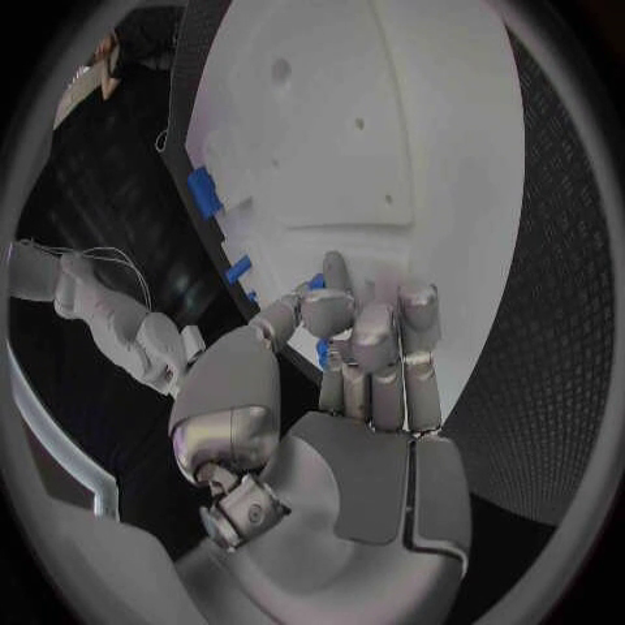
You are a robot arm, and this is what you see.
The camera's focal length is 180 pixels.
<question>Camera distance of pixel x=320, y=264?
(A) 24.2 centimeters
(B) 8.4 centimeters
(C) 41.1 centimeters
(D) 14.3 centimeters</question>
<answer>(D)</answer>
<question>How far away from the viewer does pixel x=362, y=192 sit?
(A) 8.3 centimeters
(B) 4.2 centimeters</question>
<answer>(A)</answer>
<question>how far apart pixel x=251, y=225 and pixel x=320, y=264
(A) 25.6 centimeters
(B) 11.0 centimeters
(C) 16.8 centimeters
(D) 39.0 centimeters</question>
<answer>(B)</answer>
